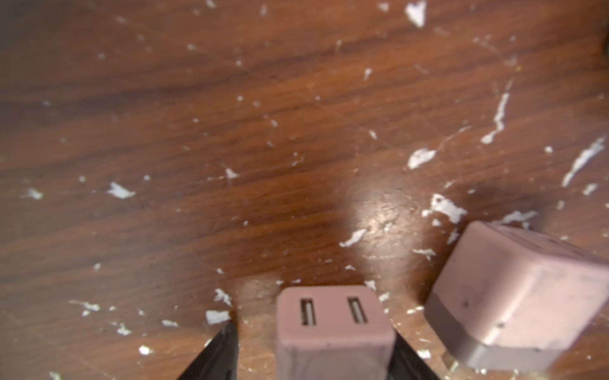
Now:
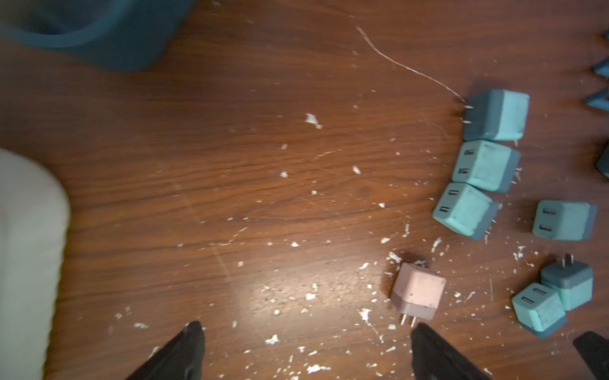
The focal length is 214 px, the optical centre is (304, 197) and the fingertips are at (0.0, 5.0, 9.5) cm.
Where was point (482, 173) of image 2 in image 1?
out of view
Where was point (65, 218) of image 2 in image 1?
out of view
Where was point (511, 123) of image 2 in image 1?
out of view
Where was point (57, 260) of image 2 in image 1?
out of view
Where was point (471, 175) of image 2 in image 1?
out of view
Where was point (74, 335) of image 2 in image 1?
out of view
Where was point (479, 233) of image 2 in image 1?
out of view
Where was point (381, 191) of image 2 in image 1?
out of view
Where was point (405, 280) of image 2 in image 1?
[481, 279]
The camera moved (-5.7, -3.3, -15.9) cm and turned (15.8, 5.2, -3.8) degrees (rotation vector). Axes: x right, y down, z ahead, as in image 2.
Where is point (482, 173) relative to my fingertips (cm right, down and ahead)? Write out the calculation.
Same point in image 1: out of view, so can't triangulate
Depth by eye ≈ 21.0 cm
Right of the camera = (x - centre x) * depth / focal length = (482 - 304) * 21.0 / 214 = 17.5 cm
Down from the camera = (y - centre y) * depth / focal length = (173 - 197) * 21.0 / 214 = -2.4 cm
From the fingertips = (right, down, depth) - fingertips = (17.5, -2.4, 21.0) - (0.0, 5.0, 9.5) = (17.5, -7.4, 11.5) cm
Between the fingers? no
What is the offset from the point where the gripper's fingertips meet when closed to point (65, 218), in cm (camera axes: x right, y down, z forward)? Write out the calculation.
Same point in image 1: out of view, so can't triangulate
Depth by eye ≈ 17.1 cm
Right of the camera = (x - centre x) * depth / focal length = (65 - 304) * 17.1 / 214 = -19.1 cm
Down from the camera = (y - centre y) * depth / focal length = (218 - 197) * 17.1 / 214 = 1.7 cm
From the fingertips = (right, down, depth) - fingertips = (-19.1, 1.7, 17.1) - (0.0, 5.0, 9.5) = (-19.1, -3.3, 7.6) cm
Between the fingers? no
